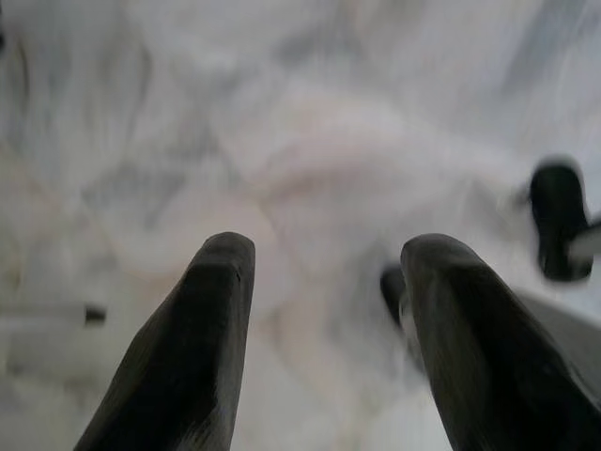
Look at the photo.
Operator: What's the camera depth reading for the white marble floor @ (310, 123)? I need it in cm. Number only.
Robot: 62.1
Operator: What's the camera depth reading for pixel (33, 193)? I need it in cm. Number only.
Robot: 80.3
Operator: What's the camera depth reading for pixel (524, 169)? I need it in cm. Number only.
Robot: 59.0
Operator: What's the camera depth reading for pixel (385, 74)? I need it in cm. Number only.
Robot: 60.4
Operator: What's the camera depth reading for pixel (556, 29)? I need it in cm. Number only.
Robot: 57.3
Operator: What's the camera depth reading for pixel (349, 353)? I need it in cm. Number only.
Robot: 62.9
